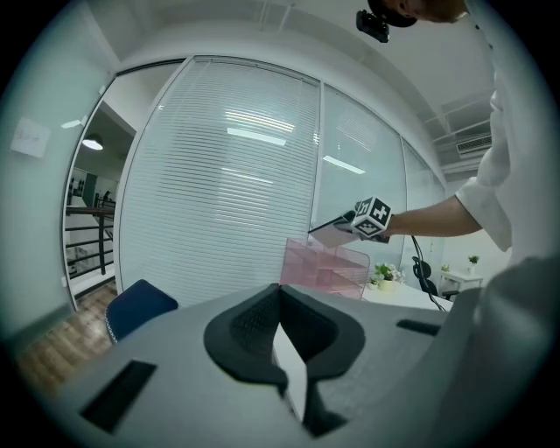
<question>Depth order question: does the organizer at pixel (325, 267) come after point (248, 162) going away from the camera? Answer in JSON.</question>
<answer>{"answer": false}</answer>
<question>Could you work out the distance between point (238, 144) and the organizer at pixel (325, 267)? [inches] Answer in JSON.</question>
<answer>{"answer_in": 28.8}</answer>
<question>What's the distance to point (238, 144) from the camera position? [inches] Answer in JSON.</question>
<answer>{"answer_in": 25.7}</answer>
<question>I want to know how far point (298, 258) is from the camera. [inches] Answer in JSON.</question>
<answer>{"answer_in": 20.2}</answer>
<question>Taking depth into account, what's the distance between point (293, 194) and point (342, 205)? [inches] Answer in JSON.</question>
<answer>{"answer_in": 13.7}</answer>
